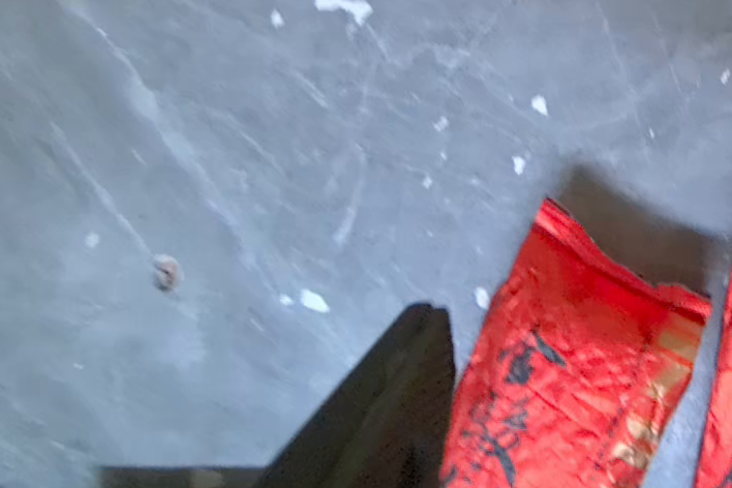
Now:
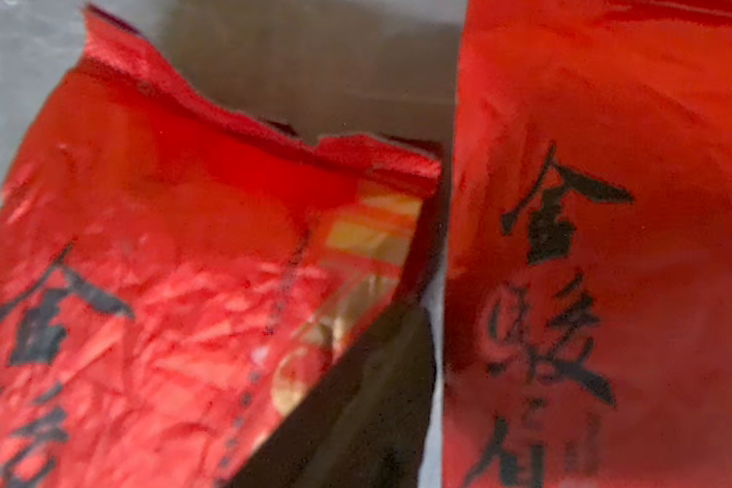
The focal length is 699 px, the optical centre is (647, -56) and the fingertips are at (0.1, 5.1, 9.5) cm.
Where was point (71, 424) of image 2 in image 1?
[529, 420]
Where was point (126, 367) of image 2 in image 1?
[559, 394]
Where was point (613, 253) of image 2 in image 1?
out of view
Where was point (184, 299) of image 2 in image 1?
[590, 361]
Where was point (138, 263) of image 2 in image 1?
[569, 338]
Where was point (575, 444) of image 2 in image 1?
out of view
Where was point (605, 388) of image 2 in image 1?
out of view
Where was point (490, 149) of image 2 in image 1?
out of view
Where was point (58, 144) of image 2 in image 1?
[530, 269]
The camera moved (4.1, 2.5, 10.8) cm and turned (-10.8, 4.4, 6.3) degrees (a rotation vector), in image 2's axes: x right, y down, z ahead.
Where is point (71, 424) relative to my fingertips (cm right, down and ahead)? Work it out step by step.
Same point in image 1: (529, 420)
Lens distortion: small
With the camera's turn undone = (529, 420) rotated by (10.8, -4.4, -6.3) degrees = (530, 263)
Shift in x = 530 − 71 = 459 px
Pixels from centre = 530 − 647 = -117 px
Depth = (focal length × move right − pixels from centre × move ahead) ÷ shift = (699 × 4.1 − (-117) × 10.8) ÷ 459 = (2865.9 − (-1263.6)) ÷ 459 = 4129.5 ÷ 459 = 9.0 cm
Right of the camera ≈ -7.5 cm
Down from the camera ≈ 5.8 cm
From the fingertips = (right, down, depth) − fingertips = (-7.5, 5.8, 9.0) − (0.1, 5.1, 9.5) = (-7.6, 0.7, -0.5) cm
Between the fingers? no
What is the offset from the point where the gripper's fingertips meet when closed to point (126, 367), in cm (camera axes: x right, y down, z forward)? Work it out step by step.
Same point in image 1: (559, 394)
Lens distortion: small
With the camera's turn undone = (559, 394) rotated by (10.8, -4.4, -6.3) degrees = (554, 238)
Shift in x = 554 − 126 = 428 px
Pixels from centre = 554 − 647 = -93 px
Depth = (focal length × move right − pixels from centre × move ahead) ÷ shift = (699 × 4.1 − (-93) × 10.8) ÷ 428 = (2865.9 − (-1004.4)) ÷ 428 = 3870.3 ÷ 428 = 9.0 cm
Right of the camera ≈ -6.8 cm
Down from the camera ≈ 5.1 cm
From the fingertips = (right, down, depth) − fingertips = (-6.8, 5.1, 9.0) − (0.1, 5.1, 9.5) = (-6.9, 0.0, -0.5) cm
Between the fingers? no
